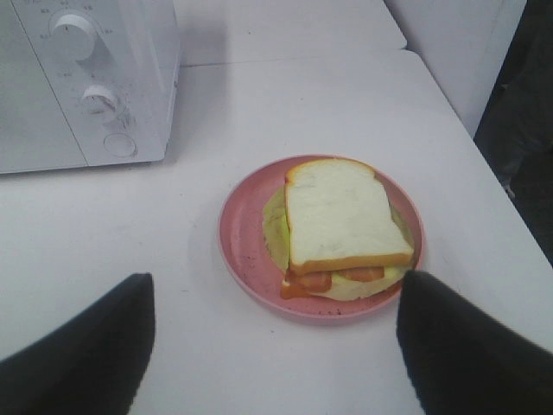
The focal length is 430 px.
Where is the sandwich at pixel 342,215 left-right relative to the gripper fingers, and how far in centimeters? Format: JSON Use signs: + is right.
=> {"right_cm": 7.0}
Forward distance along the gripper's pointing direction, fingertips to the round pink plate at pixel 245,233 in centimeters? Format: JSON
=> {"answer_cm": 32.1}
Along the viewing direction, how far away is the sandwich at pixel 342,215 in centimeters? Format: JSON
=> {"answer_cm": 41.8}
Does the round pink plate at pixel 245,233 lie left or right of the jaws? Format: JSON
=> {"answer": "left"}
